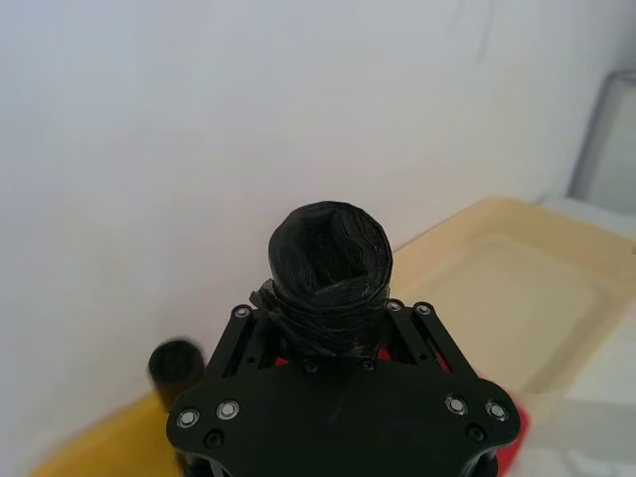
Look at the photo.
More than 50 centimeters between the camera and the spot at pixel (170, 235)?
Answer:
Nope.
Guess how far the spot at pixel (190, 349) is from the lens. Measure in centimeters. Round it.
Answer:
31 centimeters.
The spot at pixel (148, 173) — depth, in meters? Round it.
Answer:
0.29 meters.
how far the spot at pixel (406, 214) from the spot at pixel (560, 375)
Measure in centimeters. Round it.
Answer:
28 centimeters.
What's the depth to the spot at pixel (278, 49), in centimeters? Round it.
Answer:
31 centimeters.
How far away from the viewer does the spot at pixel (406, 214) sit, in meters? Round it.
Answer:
0.55 meters.
